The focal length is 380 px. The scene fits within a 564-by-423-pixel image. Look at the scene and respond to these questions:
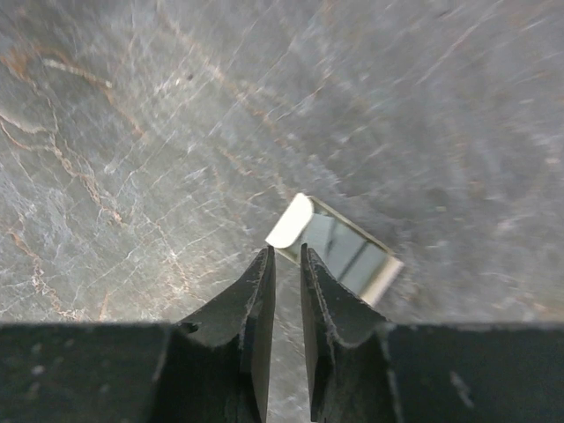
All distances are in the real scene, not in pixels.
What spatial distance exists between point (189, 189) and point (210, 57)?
0.066 metres

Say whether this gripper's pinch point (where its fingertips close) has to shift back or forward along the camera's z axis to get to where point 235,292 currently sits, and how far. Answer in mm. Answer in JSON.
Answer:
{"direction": "back", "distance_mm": 51}

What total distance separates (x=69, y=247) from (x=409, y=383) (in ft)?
0.676

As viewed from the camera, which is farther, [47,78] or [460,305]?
[460,305]

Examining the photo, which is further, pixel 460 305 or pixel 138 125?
pixel 460 305

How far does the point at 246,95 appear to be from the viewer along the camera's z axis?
0.636 ft

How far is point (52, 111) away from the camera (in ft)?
0.622

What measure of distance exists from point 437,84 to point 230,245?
13.9 centimetres

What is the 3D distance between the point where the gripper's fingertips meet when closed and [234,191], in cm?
6.3

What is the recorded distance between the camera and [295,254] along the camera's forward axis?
0.199m

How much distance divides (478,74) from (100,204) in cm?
20.8

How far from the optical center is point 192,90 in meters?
0.192

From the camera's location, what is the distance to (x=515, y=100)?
202 millimetres

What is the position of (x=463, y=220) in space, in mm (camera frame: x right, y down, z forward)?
(101, 5, 208)

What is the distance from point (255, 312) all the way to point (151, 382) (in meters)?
0.054

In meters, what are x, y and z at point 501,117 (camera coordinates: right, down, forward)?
(0.119, -0.051, 0.202)

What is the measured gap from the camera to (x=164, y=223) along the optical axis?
199 millimetres

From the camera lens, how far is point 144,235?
20.0 centimetres

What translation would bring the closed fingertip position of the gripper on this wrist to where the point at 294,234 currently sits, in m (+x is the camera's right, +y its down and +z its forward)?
(0.004, -0.006, 0.034)

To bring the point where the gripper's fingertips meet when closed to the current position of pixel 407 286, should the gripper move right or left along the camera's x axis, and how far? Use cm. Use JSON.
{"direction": "right", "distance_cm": 6.8}

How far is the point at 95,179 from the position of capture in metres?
0.195

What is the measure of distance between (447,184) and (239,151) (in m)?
0.114

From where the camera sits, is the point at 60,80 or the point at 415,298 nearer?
the point at 60,80

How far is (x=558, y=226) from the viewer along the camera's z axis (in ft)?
0.696

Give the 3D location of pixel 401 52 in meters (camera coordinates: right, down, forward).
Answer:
(0.062, -0.082, 0.195)
